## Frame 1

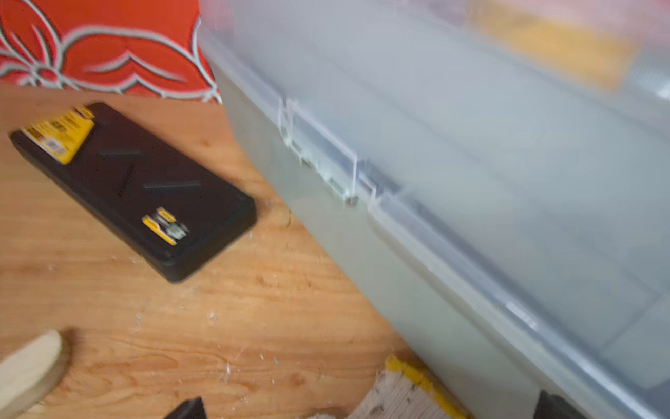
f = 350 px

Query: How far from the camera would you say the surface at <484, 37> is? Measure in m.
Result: 0.123 m
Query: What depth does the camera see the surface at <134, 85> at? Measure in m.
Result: 0.508 m
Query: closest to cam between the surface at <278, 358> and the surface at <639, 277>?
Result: the surface at <639, 277>
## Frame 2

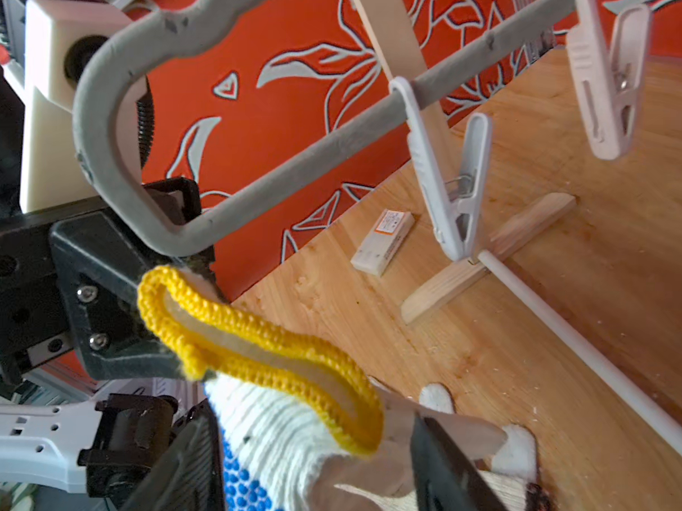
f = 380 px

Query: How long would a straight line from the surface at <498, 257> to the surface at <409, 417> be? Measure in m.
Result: 0.354 m
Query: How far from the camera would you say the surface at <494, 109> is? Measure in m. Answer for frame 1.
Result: 0.128 m
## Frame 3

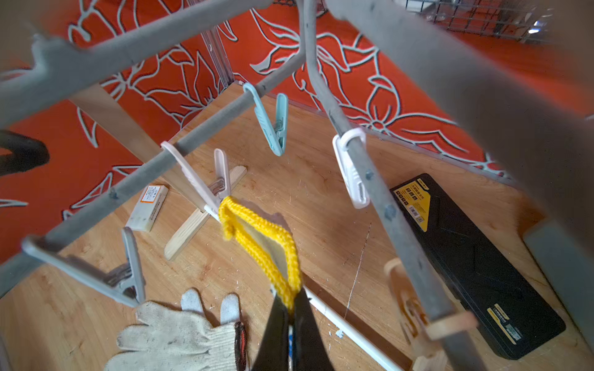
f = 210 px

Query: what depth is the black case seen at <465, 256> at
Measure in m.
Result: 0.311 m
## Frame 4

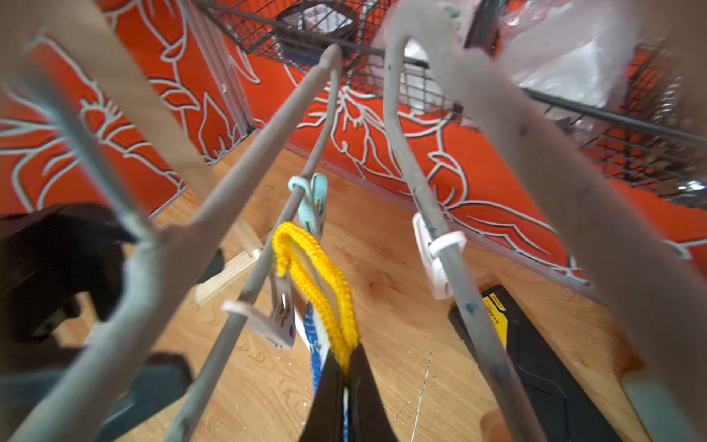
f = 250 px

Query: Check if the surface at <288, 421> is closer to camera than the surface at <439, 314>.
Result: yes
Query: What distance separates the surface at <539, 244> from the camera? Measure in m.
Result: 0.391 m
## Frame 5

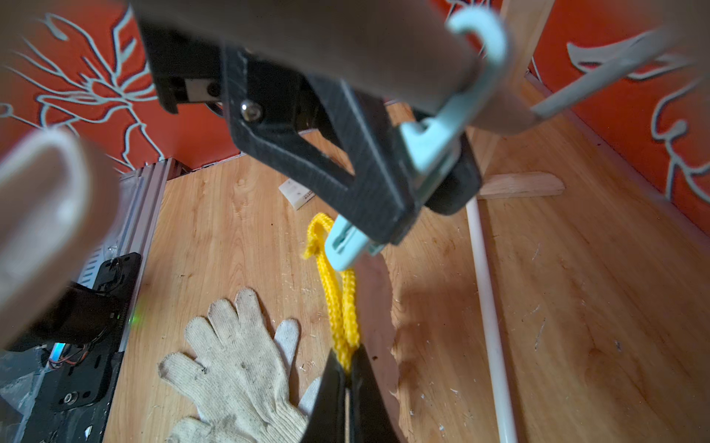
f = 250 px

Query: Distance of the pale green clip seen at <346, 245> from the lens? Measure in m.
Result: 0.081 m
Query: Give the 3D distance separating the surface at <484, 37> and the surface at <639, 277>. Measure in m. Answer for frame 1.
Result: 0.096 m
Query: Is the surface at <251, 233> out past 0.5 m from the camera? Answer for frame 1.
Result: no
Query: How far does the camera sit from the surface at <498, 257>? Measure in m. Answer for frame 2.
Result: 0.437 m
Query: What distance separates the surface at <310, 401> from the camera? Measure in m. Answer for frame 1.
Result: 0.223 m
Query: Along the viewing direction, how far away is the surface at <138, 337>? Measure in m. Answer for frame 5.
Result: 0.352 m
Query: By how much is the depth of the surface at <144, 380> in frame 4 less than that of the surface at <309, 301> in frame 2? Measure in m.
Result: 0.475 m
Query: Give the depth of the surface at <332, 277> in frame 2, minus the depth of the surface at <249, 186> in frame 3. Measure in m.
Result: 0.106 m
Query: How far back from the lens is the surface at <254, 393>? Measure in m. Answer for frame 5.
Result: 0.277 m
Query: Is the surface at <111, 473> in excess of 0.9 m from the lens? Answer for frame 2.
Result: no
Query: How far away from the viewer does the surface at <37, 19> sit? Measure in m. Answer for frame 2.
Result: 0.106 m
